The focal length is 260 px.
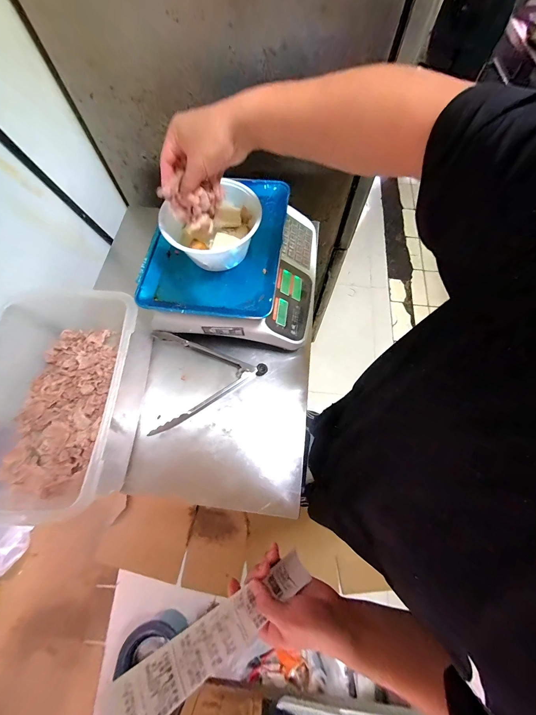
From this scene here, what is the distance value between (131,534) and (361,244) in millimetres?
2365

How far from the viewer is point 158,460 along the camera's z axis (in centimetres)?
45.6

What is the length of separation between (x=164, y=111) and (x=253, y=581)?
0.899m

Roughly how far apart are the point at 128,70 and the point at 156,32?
9.0cm

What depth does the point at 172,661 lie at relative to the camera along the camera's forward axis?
27.6 cm

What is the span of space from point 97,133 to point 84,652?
1928 millimetres

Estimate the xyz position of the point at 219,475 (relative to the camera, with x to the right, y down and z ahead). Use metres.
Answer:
(-0.083, 0.207, 0.452)

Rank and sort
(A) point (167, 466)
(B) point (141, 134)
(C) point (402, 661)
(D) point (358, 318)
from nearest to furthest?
(C) point (402, 661) → (A) point (167, 466) → (B) point (141, 134) → (D) point (358, 318)

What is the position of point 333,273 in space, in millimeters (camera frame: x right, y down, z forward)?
(258, -326, 1038)

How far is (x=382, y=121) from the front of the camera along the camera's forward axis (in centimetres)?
28.3

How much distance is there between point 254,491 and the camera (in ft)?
1.466

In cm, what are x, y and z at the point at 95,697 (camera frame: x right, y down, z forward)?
(-68.7, 135.6, 100.5)

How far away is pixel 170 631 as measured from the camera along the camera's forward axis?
3.392ft

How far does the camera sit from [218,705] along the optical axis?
2.192 ft

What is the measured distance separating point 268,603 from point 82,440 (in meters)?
0.391

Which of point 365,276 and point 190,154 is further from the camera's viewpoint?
point 365,276

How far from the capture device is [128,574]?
1255 millimetres

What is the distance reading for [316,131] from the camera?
0.308m

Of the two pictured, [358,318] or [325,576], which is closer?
[325,576]

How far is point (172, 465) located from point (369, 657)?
1.187 ft

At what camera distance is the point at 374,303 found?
1834 millimetres

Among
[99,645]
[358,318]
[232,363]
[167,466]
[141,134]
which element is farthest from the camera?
[358,318]

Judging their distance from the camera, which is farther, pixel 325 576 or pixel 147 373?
pixel 325 576
